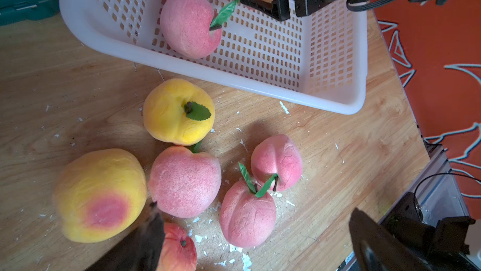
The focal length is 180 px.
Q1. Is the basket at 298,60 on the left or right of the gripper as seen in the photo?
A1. right

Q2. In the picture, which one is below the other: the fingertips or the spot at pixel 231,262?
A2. the spot at pixel 231,262

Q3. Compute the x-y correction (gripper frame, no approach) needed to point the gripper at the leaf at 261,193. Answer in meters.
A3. 0.013 m to the right, then 0.088 m down

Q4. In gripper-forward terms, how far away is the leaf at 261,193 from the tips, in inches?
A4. about 3.8 in

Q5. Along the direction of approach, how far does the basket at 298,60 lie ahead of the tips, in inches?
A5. about 11.9 in

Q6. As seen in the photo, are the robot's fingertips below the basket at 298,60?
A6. yes

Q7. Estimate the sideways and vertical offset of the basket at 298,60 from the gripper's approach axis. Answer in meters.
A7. 0.094 m to the right, then 0.027 m up

